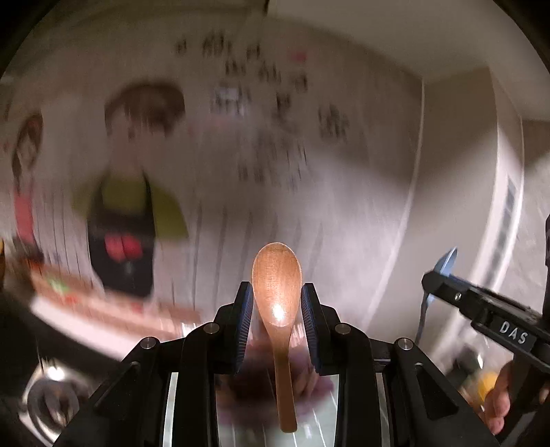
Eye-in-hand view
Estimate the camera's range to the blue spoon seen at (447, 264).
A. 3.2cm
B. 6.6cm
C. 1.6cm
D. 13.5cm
D.

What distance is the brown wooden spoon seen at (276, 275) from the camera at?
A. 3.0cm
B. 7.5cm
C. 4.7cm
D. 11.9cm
D.

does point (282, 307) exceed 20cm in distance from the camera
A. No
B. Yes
A.

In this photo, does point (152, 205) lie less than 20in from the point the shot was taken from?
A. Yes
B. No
A.

